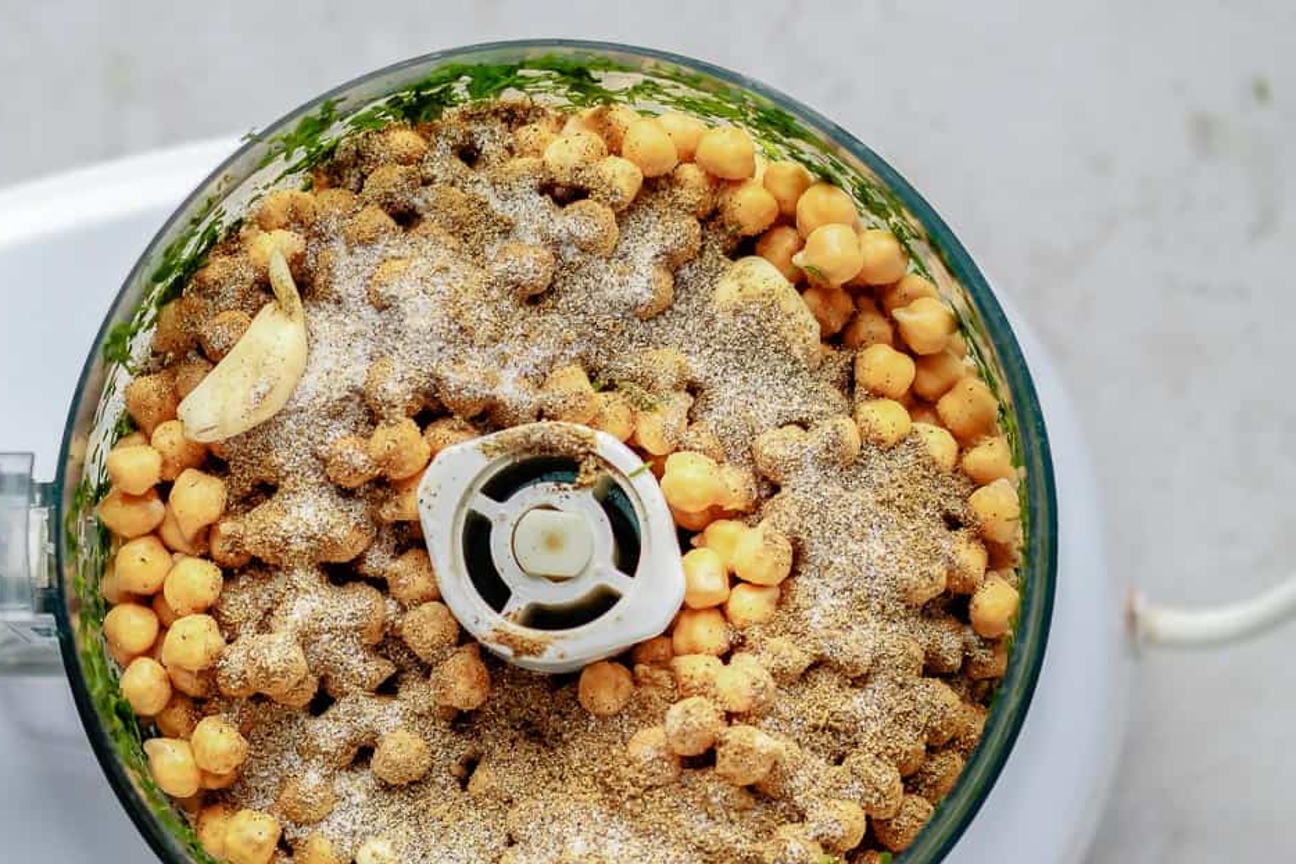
The camera is separated from the pile of chickpeas at (683, 466) by 447 millimeters.
From the look of it, the peeled garlic clove at (253, 368) is 450 millimeters from the camera.
Along the camera's viewing axis, the clear glass food processor bowl at (579, 90) is 481 millimeters out.
Comparing the surface at (42, 703) with the surface at (552, 809), the nearer to the camera is the surface at (552, 809).
The nearer to the camera, of the surface at (54, 741) and the surface at (1035, 559), is the surface at (1035, 559).
The real-world distance between the peeled garlic clove at (253, 368) and the clear glass food processor bowl at (579, 90) is approximately 91 millimeters.
